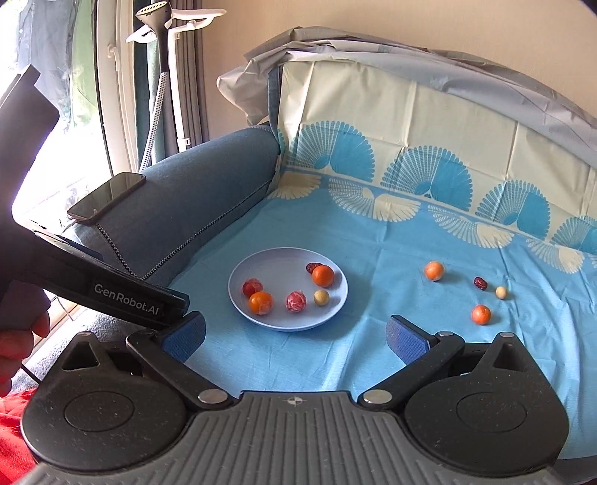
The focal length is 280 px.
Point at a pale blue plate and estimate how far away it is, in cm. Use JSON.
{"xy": [261, 268], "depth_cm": 50.5}
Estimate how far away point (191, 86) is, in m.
0.949
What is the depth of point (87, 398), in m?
0.045
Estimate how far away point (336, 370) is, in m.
0.348
